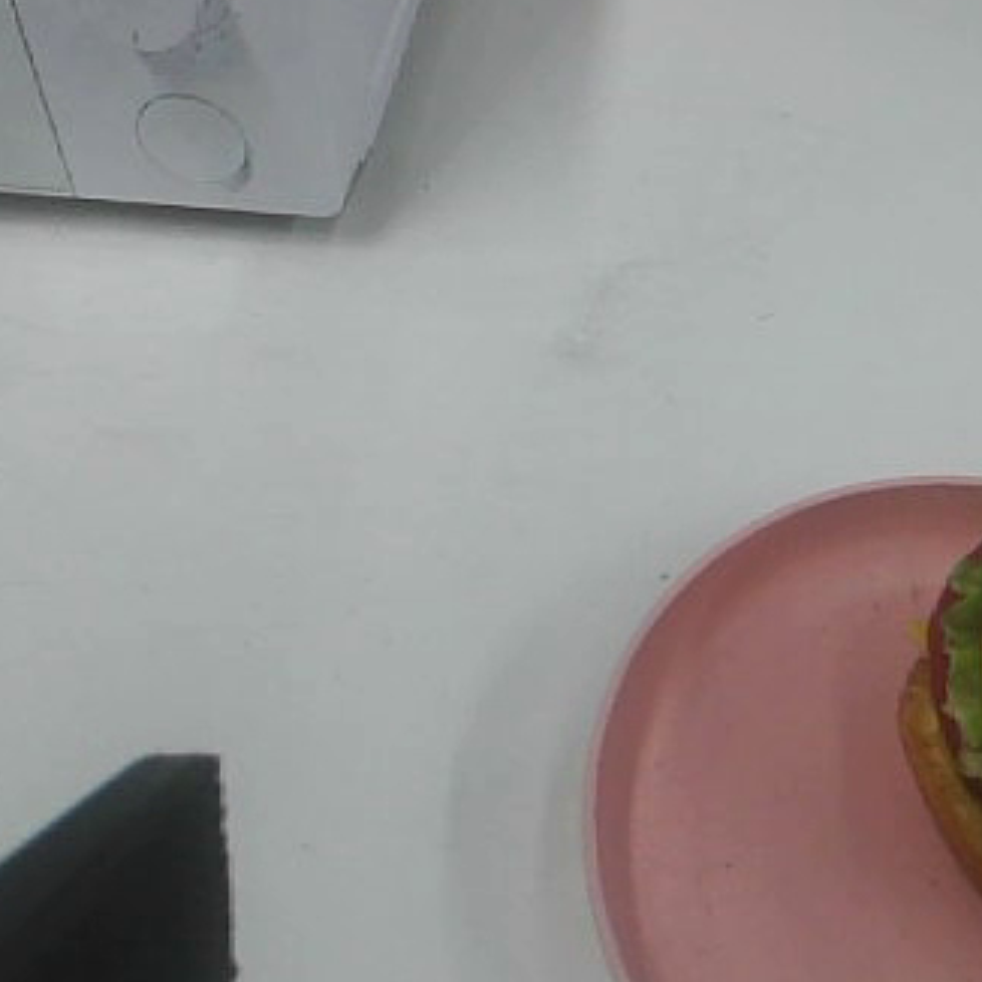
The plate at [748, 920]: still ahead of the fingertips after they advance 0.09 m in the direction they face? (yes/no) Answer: Yes.
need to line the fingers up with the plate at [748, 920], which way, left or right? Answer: Right.
